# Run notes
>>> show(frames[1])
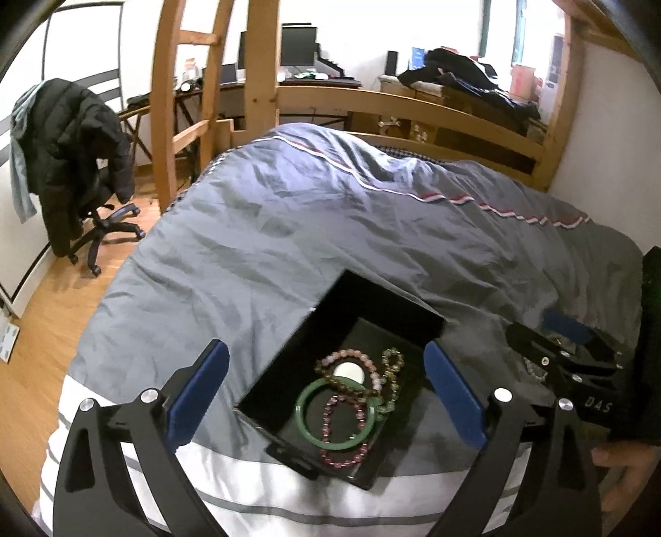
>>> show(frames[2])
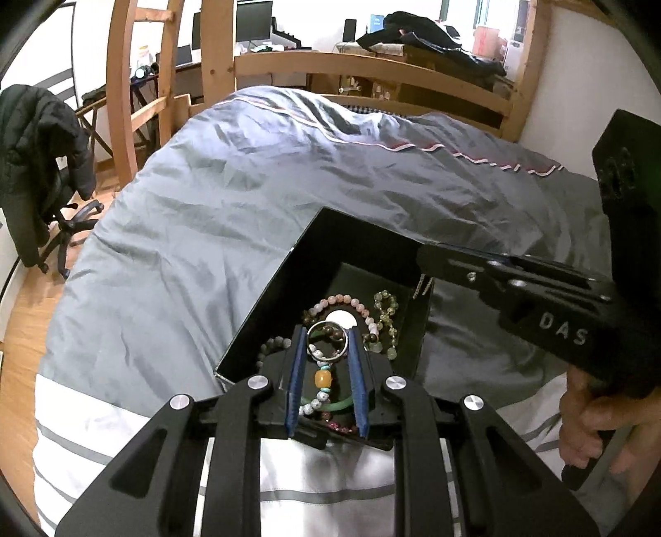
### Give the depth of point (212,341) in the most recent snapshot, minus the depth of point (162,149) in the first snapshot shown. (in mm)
-218 mm.

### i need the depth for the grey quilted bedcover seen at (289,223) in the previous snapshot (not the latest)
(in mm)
Around 354 mm.

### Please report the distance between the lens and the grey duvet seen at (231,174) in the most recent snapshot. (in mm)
Around 297 mm.

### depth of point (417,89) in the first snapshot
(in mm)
Around 834 mm.

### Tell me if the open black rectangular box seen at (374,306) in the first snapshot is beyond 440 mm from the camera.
No.

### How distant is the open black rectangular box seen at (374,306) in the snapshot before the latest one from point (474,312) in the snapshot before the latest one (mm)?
Around 139 mm.

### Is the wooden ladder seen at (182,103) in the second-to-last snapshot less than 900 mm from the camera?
No.

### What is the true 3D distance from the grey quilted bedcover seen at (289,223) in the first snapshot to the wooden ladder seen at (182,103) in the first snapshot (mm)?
Around 1622 mm.

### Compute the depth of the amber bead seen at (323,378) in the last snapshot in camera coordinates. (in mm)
Around 181 mm.

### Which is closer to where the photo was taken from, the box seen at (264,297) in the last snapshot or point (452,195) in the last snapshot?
The box seen at (264,297) in the last snapshot.

